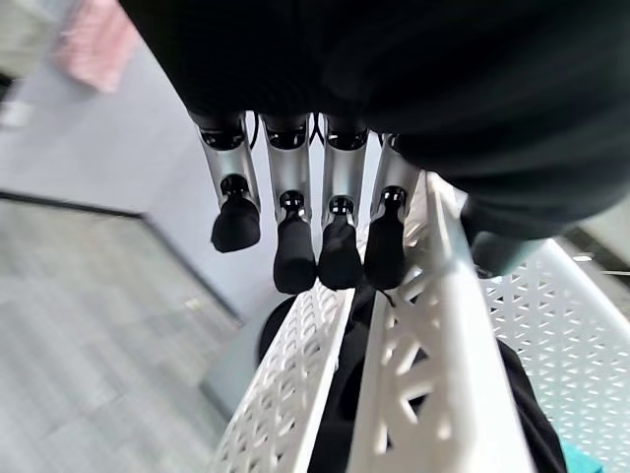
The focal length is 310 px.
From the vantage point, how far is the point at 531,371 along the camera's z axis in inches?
10.69

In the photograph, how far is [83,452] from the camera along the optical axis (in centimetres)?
78.6

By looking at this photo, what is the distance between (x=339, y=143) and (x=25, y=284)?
1316 mm

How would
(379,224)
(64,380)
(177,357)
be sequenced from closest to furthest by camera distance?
(379,224) → (64,380) → (177,357)

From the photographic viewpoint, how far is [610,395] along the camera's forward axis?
0.859ft

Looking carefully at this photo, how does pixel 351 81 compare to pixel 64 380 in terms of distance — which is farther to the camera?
pixel 64 380

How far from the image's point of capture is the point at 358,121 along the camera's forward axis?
82mm

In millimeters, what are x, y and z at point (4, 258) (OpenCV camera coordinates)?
(-1028, 14, 992)

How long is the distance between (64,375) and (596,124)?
1.207 m

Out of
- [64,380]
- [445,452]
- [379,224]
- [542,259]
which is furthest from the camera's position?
[64,380]

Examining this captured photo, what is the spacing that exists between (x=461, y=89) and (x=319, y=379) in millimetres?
109

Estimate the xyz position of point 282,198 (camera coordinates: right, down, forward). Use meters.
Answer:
(-0.015, -0.021, 0.115)

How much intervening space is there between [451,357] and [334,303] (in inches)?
3.55

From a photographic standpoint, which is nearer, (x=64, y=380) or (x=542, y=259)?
(x=542, y=259)

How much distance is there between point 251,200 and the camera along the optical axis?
113mm

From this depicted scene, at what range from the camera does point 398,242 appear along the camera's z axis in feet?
0.327

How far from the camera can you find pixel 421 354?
84 millimetres

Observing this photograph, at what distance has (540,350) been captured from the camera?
25.4cm

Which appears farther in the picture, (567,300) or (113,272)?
(113,272)

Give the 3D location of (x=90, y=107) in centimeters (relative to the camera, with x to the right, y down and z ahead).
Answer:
(-84.2, -53.2, 112.2)

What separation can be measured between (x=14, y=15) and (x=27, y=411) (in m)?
1.039

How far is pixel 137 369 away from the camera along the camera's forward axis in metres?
1.081

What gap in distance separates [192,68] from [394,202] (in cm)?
6.6
